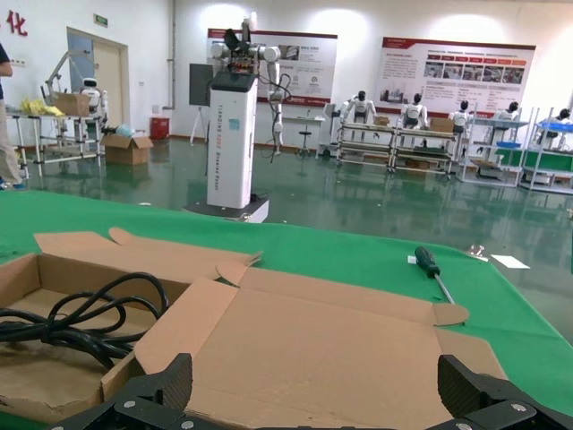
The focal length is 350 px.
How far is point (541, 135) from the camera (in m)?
5.50
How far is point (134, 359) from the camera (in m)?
0.30
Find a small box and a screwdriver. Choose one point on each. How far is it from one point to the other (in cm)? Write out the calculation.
Small box: pixel (440, 124), depth ~ 617.8 cm
Screwdriver: pixel (424, 259), depth ~ 66.0 cm
Offset across the image ~ 298.1 cm
Depth offset = 617.8 - 66.0 = 551.8 cm
Total distance = sqrt(offset across the image**2 + depth offset**2) = sqrt(298.1**2 + 551.8**2) = 627.2 cm
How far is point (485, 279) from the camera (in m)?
0.64
